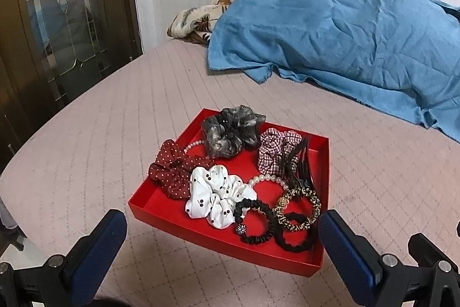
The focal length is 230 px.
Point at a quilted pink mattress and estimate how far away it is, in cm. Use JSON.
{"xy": [401, 180], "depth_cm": 32.7}
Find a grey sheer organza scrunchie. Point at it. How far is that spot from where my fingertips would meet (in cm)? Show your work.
Where the fingertips would meet: at (222, 205), depth ≈ 13.1 cm
Grey sheer organza scrunchie: at (232, 130), depth ≈ 35.7 cm
Forward = object depth - fingertip depth = 35.7 - 13.1 = 22.6 cm
Right of the fingertips ≈ 1.5 cm
Down from the fingertips ≈ -5.9 cm
Total distance = √(forward² + right² + down²) = √(22.6² + 1.5² + (-5.9)²) = 23.4 cm
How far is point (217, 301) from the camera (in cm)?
20.4
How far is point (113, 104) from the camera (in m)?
0.509
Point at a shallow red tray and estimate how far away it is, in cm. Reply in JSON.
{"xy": [162, 207], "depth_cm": 29.0}
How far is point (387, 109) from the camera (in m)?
0.502
